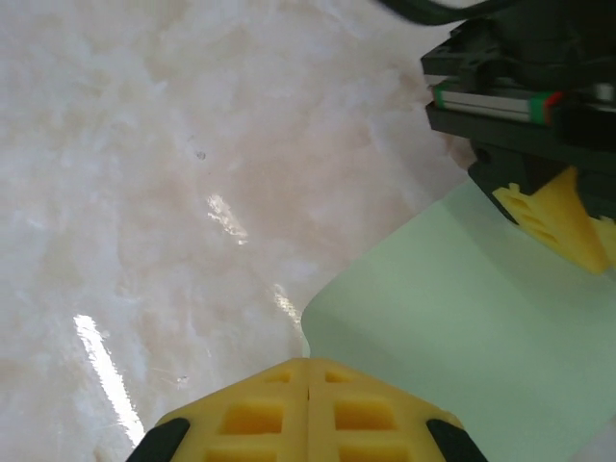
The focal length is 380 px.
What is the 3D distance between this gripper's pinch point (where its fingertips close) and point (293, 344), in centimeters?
5.1

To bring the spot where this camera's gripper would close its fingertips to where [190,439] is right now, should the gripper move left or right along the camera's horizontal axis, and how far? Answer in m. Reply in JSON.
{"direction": "left", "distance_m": 0.019}

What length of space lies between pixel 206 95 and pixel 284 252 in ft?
0.283

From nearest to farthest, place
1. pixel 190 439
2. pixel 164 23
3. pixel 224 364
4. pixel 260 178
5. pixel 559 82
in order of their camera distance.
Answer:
pixel 190 439
pixel 559 82
pixel 224 364
pixel 260 178
pixel 164 23

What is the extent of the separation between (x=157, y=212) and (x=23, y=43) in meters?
0.123

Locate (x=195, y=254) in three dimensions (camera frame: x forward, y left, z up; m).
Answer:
(0.155, 0.046, -0.008)

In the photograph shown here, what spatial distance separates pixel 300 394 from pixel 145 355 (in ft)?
0.309

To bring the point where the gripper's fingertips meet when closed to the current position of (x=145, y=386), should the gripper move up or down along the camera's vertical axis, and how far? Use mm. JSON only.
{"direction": "down", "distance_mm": 21}

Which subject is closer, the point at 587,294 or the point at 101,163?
the point at 587,294

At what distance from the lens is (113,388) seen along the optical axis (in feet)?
0.456

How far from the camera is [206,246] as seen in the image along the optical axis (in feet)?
0.512

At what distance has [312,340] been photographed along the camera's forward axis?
0.144 m

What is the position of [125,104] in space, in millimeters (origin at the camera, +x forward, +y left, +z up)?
(178, 87, 62)

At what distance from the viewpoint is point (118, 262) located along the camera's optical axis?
0.506 feet

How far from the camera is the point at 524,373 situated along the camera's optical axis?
139mm

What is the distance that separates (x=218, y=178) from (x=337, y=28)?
99 mm

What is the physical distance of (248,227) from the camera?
15.8cm

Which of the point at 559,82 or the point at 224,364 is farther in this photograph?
the point at 224,364

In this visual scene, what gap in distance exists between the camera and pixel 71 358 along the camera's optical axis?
14.3 cm

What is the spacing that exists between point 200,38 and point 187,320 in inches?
5.48

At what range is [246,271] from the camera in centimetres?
15.2

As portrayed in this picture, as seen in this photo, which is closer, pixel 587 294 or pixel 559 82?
pixel 559 82

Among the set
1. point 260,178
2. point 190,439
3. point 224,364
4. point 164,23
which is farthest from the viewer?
point 164,23

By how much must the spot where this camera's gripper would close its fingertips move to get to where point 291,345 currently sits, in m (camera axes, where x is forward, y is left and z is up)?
(0.050, 0.007, -0.006)

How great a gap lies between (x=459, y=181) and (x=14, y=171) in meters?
0.197

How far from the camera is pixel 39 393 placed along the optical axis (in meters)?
0.139

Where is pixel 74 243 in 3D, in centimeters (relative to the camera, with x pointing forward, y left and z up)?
(15.7, 9.8, -0.3)
